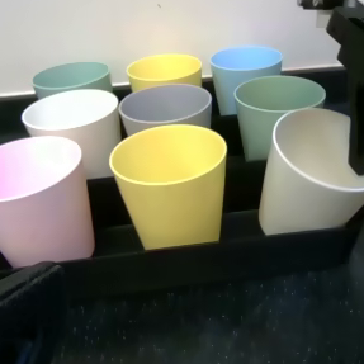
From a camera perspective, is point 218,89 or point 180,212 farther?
point 218,89

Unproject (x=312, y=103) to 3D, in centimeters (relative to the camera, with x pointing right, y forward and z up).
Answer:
(11.2, 33.9, 6.7)

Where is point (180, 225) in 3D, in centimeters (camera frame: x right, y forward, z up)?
(0.0, 26.0, -2.7)

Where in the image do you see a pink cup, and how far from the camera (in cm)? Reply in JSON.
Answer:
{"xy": [27, 199], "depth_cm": 24.7}

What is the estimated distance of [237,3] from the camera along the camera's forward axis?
438 mm

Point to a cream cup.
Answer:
(311, 179)

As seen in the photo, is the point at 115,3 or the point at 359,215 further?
the point at 115,3

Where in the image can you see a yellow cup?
(170, 182)

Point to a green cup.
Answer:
(276, 103)

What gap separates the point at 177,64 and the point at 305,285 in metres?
0.266

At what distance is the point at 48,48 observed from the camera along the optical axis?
47.0 centimetres

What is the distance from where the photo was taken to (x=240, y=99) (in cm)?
35.0

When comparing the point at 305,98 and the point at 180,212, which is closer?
the point at 180,212

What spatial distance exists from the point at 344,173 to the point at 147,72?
239 millimetres

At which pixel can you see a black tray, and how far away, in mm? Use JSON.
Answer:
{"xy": [175, 265], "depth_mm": 269}

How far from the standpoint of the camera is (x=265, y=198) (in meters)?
0.274

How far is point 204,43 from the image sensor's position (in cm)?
46.3

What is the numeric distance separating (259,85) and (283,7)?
14.1 centimetres

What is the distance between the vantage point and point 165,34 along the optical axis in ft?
1.504

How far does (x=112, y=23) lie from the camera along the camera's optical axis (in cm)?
45.3

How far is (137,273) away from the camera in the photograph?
10.76 inches

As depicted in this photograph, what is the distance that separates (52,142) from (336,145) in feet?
0.647
